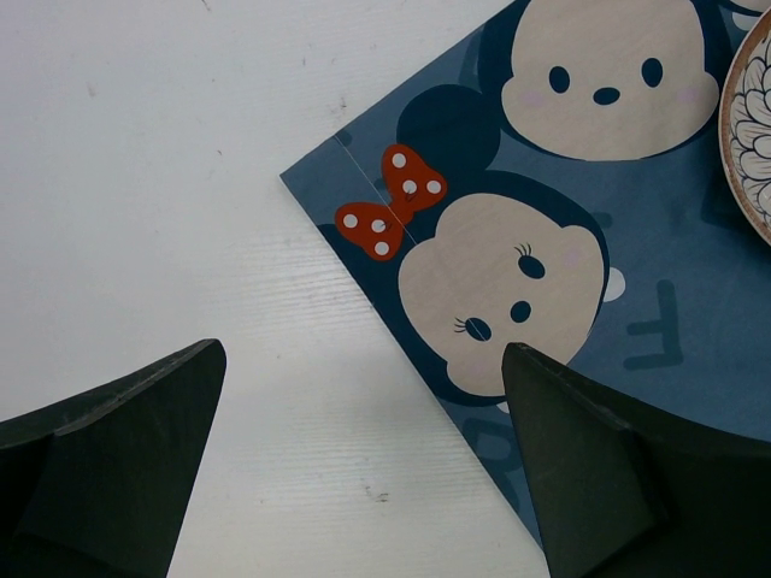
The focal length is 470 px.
the flowered plate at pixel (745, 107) side relative to gripper (left/right)	Right.
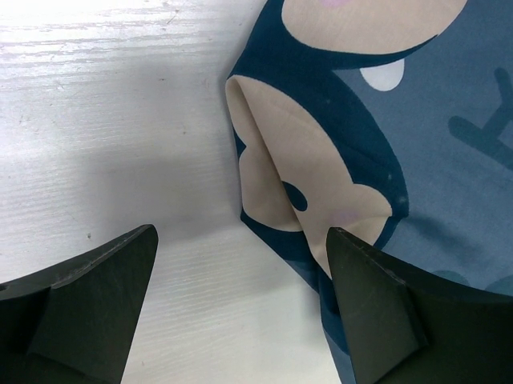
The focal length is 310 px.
the cloth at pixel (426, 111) side relative to gripper (left/right)	Right.
